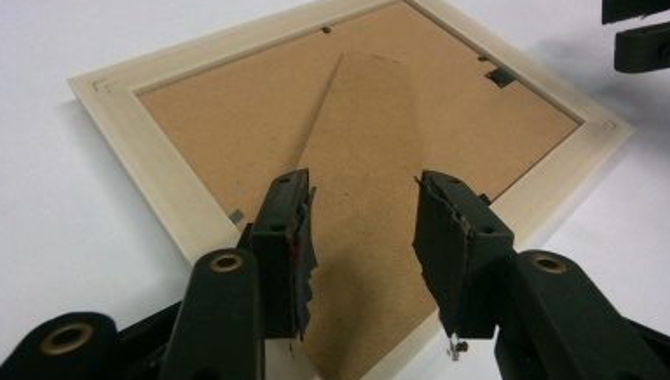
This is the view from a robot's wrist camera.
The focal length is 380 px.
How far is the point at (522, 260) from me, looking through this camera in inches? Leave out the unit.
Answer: 2.8
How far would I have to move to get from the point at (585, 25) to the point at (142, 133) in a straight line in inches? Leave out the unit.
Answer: 14.7
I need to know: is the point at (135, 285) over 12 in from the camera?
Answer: no
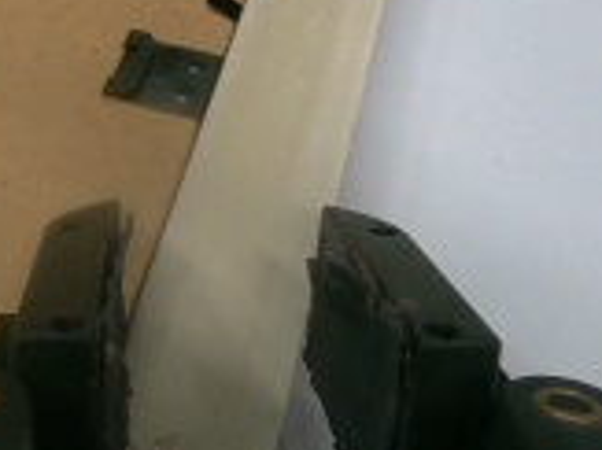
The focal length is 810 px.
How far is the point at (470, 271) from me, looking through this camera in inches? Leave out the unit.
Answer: 5.6
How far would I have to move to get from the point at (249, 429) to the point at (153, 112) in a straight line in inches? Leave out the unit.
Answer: 2.6
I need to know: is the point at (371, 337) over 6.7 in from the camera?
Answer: no
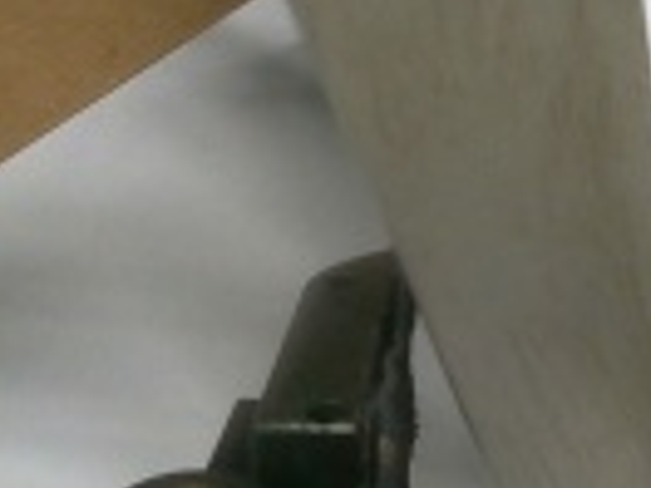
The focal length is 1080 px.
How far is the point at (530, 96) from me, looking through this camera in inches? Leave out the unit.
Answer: 3.1
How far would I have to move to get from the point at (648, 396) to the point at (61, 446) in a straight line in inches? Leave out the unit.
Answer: 6.0
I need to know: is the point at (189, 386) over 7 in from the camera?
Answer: yes
